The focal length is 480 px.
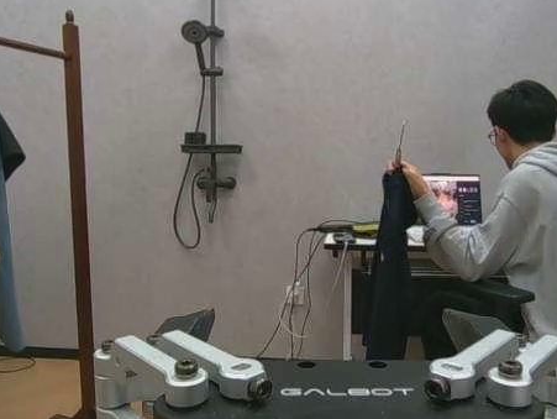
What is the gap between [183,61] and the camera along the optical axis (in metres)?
2.39

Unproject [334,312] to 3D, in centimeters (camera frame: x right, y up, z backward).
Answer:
(27.4, -50.2, -236.4)

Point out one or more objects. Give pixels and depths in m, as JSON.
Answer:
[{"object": "dark drape", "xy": [389, 266], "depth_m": 1.292}]

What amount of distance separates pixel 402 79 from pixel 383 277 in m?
1.26

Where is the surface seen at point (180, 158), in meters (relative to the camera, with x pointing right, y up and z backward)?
(-0.479, 0.251, -2.435)

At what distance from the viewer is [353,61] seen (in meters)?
2.25

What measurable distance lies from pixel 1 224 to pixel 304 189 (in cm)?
139.9

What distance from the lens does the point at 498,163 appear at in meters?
2.18

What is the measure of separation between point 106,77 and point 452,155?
5.685ft

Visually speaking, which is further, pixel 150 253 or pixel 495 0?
pixel 150 253

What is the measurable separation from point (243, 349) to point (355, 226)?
911 millimetres

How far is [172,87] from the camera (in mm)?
2410

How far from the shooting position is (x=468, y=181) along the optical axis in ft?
6.79

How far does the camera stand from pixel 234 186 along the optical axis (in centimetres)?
238.4

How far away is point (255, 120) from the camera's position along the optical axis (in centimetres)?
235.7

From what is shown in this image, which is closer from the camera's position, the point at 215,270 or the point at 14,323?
the point at 14,323

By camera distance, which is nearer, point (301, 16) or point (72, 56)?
point (72, 56)

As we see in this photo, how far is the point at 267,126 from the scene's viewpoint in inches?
92.56
